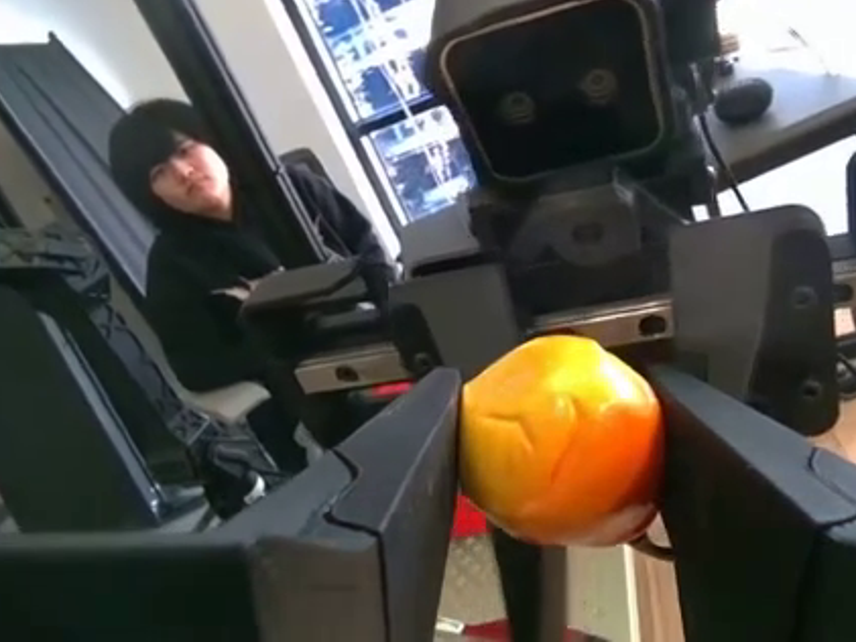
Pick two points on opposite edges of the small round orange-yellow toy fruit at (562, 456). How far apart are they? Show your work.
True size: about 2.9 cm
Opposite edges: (562, 336), (562, 543)
Size in pixels = 543 - 336 = 207 px
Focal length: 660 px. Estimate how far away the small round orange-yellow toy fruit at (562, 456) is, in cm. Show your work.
Distance from the camera = focal length * true size / size in pixels = 660 * 2.9 / 207 = 9.2 cm
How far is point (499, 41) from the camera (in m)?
0.135
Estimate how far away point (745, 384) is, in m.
0.136
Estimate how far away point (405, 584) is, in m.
0.068
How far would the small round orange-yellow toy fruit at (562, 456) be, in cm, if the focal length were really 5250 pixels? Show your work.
Distance from the camera = focal length * true size / size in pixels = 5250 * 2.9 / 207 = 73.6 cm
